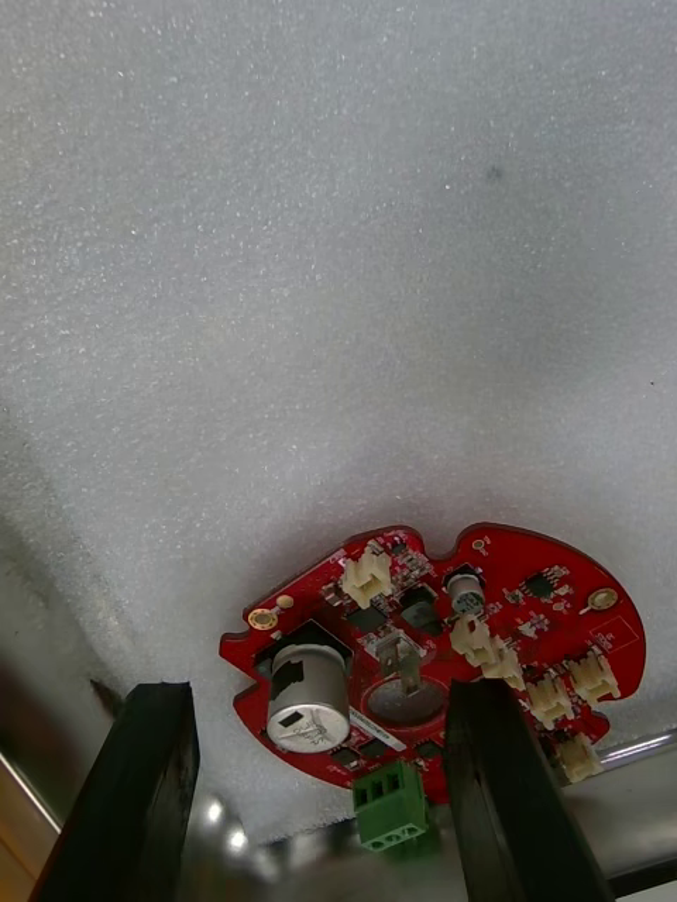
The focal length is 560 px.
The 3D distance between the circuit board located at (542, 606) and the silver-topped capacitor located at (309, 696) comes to 0.05 m.
